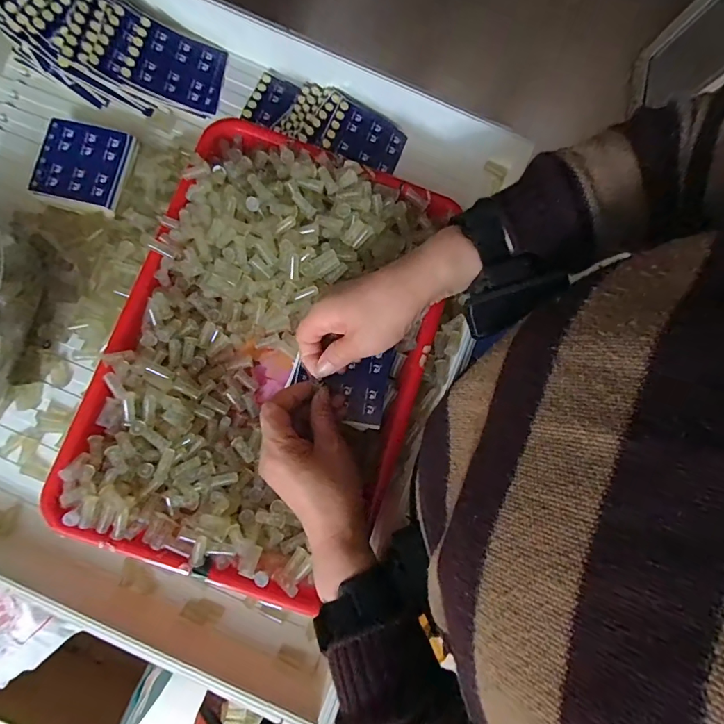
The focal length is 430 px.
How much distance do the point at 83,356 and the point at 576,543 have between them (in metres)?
0.424

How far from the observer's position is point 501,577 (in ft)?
0.605

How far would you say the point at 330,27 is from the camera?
43.8 cm

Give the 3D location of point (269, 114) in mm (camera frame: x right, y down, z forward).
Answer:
(-98, -261, 451)

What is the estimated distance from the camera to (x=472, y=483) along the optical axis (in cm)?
31.7

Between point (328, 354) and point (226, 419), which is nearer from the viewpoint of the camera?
point (328, 354)

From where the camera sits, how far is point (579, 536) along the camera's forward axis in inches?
6.54

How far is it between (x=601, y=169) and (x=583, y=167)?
0.036 feet

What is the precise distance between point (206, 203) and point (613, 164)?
0.316 meters

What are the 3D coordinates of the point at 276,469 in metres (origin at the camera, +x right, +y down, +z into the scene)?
(-0.063, 0.080, 0.318)

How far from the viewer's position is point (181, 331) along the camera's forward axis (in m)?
0.384

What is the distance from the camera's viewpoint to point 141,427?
0.351 meters

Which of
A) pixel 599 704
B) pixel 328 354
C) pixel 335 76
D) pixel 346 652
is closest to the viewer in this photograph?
pixel 599 704

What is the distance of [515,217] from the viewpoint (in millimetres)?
293

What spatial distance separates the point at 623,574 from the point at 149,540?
331 mm

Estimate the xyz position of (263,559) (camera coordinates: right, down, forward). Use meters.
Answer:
(-0.082, 0.165, 0.356)

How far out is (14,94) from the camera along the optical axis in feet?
1.469

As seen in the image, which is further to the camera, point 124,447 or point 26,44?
point 26,44

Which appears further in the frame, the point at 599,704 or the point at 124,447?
the point at 124,447

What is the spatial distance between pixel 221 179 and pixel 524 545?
1.211 feet

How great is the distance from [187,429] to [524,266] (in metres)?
0.299

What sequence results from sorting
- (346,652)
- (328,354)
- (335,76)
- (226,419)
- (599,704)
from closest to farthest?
1. (599,704)
2. (346,652)
3. (328,354)
4. (226,419)
5. (335,76)

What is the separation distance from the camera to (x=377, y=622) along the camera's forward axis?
277 mm
